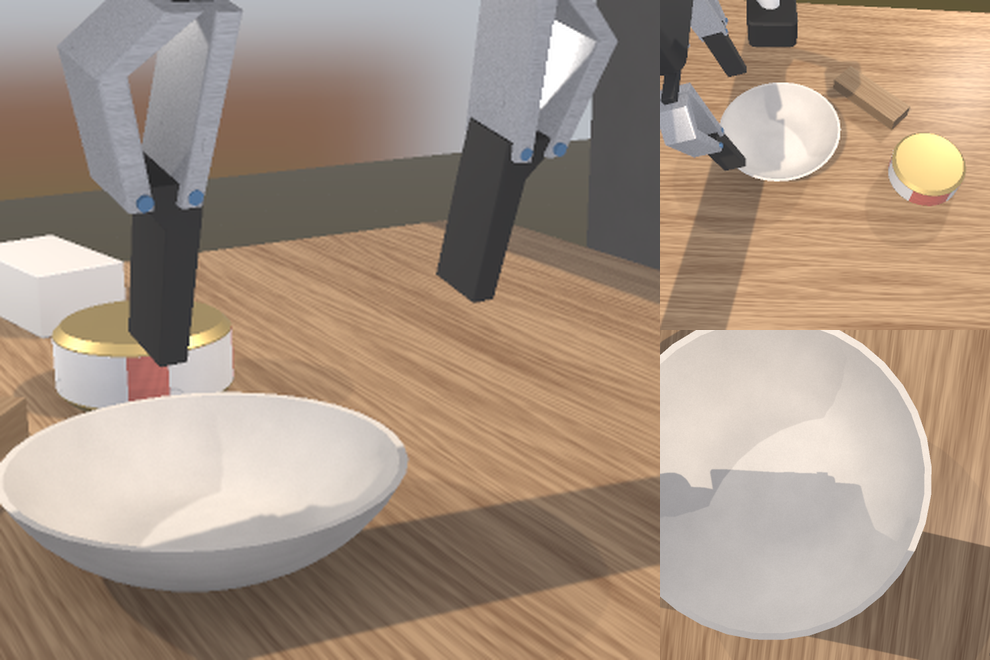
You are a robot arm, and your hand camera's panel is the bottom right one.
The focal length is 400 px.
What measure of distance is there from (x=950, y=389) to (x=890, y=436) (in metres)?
0.045

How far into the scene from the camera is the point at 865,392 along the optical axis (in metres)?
0.186

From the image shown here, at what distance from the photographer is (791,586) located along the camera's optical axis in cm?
19.8

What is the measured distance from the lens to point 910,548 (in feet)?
0.573

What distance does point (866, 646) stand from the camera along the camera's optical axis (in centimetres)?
21.2

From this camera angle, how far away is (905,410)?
173 millimetres

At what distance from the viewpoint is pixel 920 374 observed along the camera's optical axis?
20.3 cm

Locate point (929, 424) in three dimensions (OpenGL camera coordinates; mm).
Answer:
(54, 36, -204)

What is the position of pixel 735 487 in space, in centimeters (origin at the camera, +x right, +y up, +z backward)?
(-4.6, 0.4, -20.7)

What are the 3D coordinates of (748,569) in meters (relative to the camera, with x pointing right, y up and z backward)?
(-0.039, -0.038, -0.203)

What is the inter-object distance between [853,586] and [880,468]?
5.8cm

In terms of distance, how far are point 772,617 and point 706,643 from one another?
0.054 metres

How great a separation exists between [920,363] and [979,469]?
0.204ft

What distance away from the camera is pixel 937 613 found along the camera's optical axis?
0.209m

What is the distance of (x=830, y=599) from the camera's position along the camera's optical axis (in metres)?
0.188

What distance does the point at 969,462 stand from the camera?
204 millimetres
